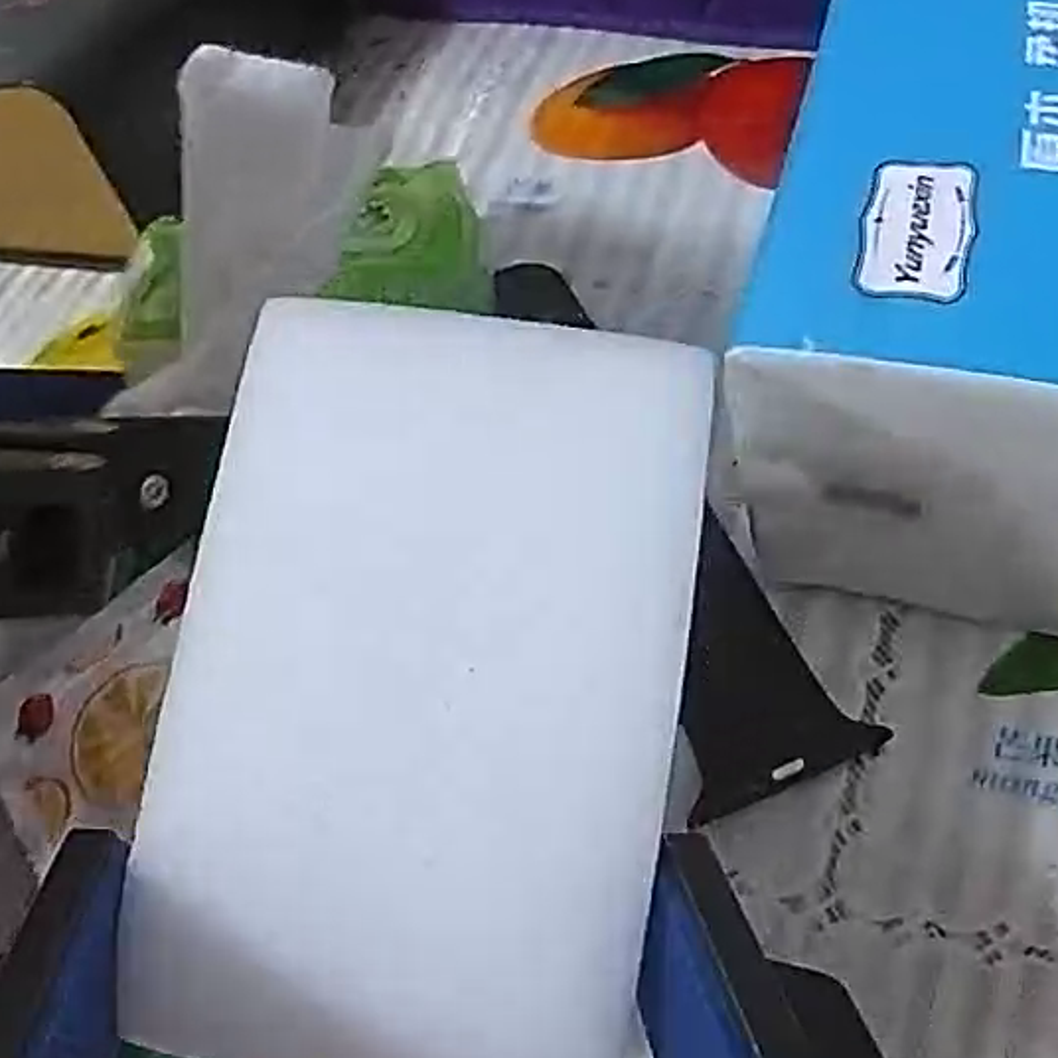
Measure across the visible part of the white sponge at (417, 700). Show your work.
Physical size ~ 5.3 cm
Endpoints: (174, 649), (690, 759)
Size in pixels = sqrt((690 - 174)**2 + (759 - 649)**2) = 528 px
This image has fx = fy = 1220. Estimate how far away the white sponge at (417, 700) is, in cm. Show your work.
Distance from the camera = focal length * physical size / size in pixels = 1220 * 5.3 / 528 = 12.2 cm
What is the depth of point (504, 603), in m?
0.121
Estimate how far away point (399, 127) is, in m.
0.306
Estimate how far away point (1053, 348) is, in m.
0.138
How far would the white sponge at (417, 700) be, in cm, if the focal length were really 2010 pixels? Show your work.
Distance from the camera = focal length * physical size / size in pixels = 2010 * 5.3 / 528 = 20.2 cm
